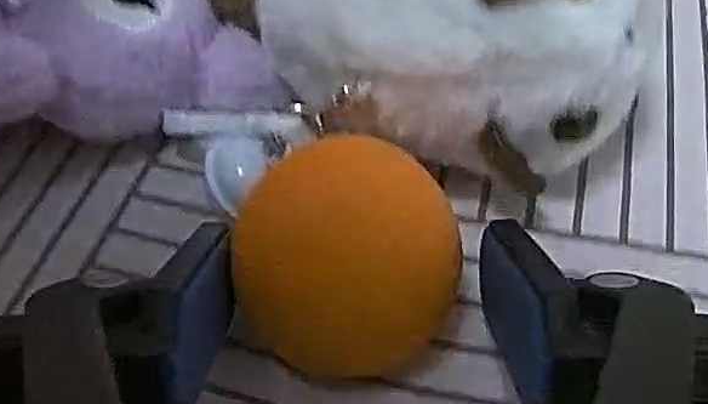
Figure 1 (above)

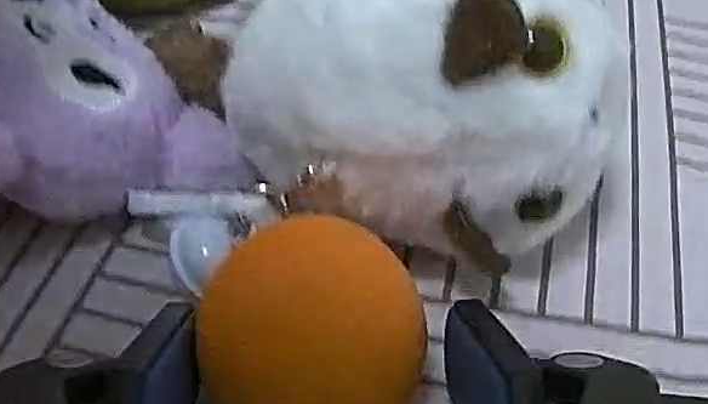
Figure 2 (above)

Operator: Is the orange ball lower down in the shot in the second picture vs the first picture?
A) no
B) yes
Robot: B
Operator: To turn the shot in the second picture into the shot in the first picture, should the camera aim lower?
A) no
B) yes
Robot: B
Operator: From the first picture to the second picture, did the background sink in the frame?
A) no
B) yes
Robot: B
